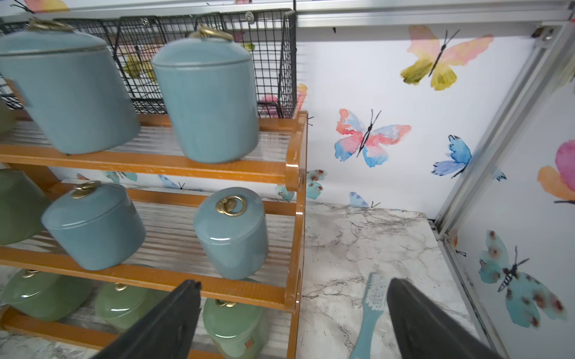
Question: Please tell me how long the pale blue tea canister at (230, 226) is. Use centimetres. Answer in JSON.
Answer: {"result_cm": 9.6}

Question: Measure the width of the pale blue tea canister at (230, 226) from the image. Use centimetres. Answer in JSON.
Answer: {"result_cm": 6.8}

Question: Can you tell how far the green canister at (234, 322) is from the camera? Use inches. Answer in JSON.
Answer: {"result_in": 9.6}

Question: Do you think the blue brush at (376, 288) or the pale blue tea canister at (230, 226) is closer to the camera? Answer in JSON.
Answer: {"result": "pale blue tea canister"}

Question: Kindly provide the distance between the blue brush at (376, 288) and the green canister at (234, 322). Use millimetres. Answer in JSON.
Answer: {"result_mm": 256}

